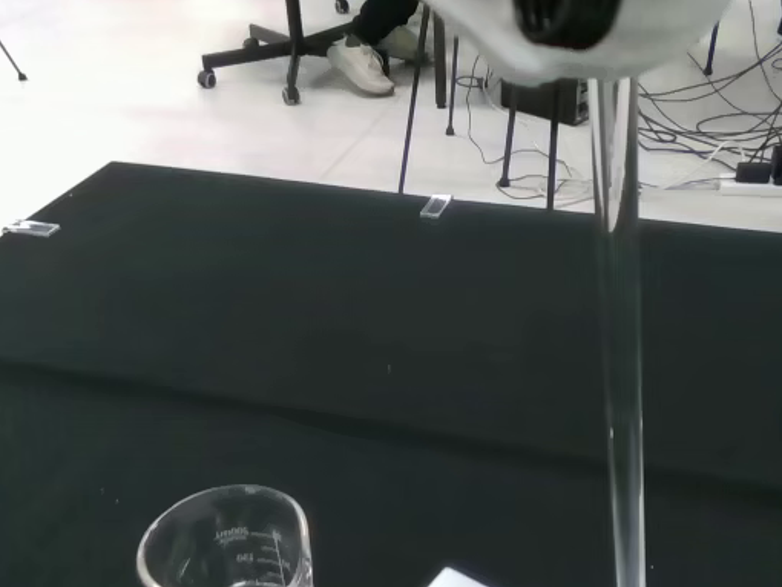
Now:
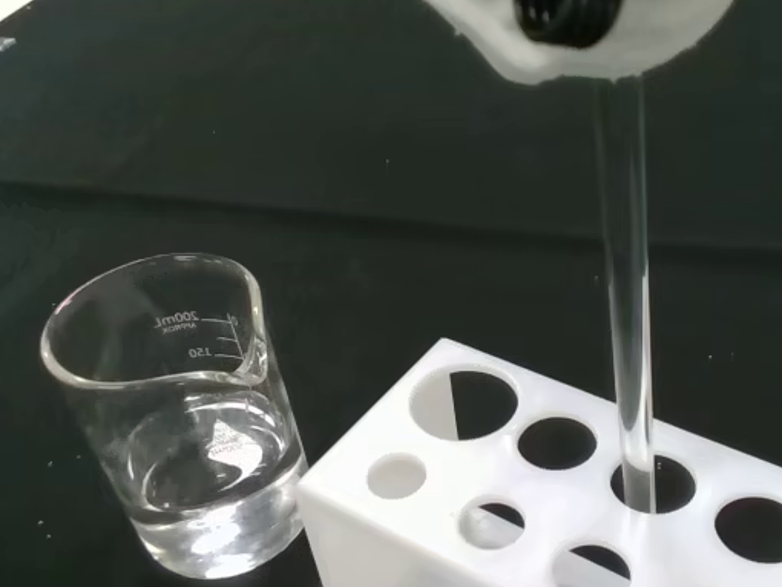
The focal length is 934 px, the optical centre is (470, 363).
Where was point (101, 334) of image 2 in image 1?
[176, 546]
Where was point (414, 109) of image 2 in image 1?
[412, 320]
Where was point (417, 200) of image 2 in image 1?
[414, 406]
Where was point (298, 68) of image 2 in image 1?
[312, 273]
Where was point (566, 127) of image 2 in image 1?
[539, 348]
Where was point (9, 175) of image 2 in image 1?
[61, 360]
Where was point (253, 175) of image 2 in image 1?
[274, 374]
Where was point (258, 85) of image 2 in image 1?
[278, 287]
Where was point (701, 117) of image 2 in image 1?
[650, 346]
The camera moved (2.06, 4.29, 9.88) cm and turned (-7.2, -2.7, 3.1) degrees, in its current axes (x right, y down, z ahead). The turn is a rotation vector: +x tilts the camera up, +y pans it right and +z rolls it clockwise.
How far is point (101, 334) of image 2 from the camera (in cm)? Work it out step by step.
Match in image 1: (176, 546)
Lens distortion: small
Without the rotation = (176, 546) rotated by (7.2, 2.7, -3.1) degrees = (235, 439)
Shift in x = 235 − 101 = 134 px
Pixels from centre = 235 − 470 = -235 px
Depth = (focal length × move right − pixels from centre × move ahead) ÷ shift = (934 × 2.06 − (-235) × 9.88) ÷ 134 = (1924.04 − (-2321.8)) ÷ 134 = 4245.84 ÷ 134 = 31.7 cm
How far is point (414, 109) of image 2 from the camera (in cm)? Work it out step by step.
Match in image 1: (412, 320)
Lens distortion: small
Without the rotation = (412, 320) rotated by (7.2, 2.7, -3.1) degrees = (450, 203)
Shift in y = 203 − 109 = 94 px
Pixels from centre = 203 − 363 = -160 px
Depth = (focal length × move down − pixels from centre × move ahead) ÷ shift = (934 × 4.29 − (-160) × 9.88) ÷ 94 = (4006.86 − (-1580.8)) ÷ 94 = 5587.66 ÷ 94 = 59.4 cm
